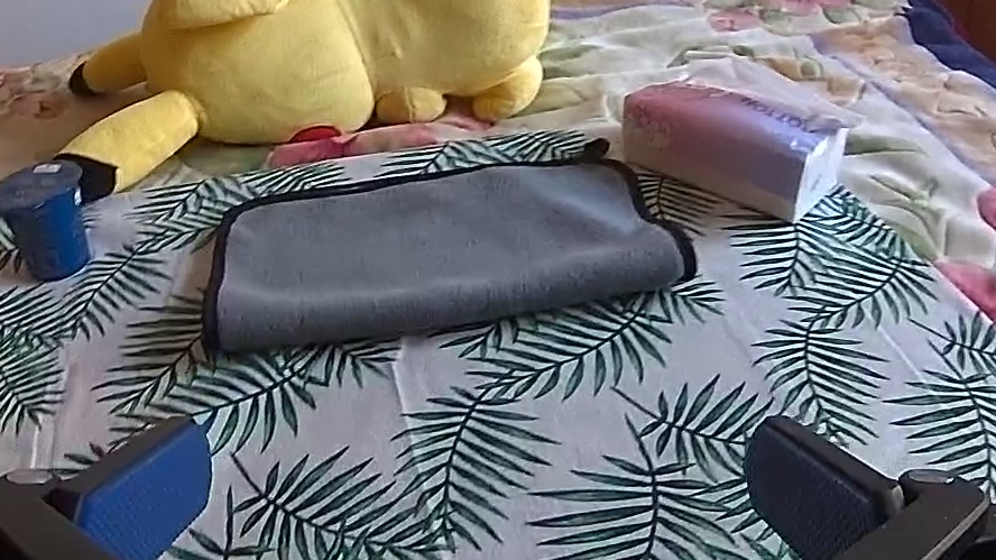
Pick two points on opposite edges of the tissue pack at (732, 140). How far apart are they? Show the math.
True size ≈ 7.8 cm
Endpoints: (714, 195), (747, 95)
Size in pixels = sqrt((747 - 714)^2 + (195 - 95)^2) = 105 px
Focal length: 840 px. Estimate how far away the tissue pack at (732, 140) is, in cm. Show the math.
Depth = focal length * true size / size in pixels = 840 * 7.8 / 105 = 62.4 cm
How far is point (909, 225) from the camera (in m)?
0.59
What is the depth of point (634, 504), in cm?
36.4
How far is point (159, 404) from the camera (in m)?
0.42
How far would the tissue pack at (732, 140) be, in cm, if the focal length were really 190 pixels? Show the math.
Depth = focal length * true size / size in pixels = 190 * 7.8 / 105 = 14.1 cm
